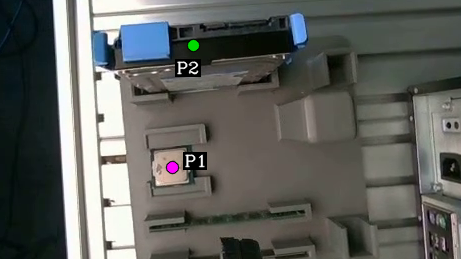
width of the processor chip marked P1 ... 3.9 cm
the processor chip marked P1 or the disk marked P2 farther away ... The processor chip
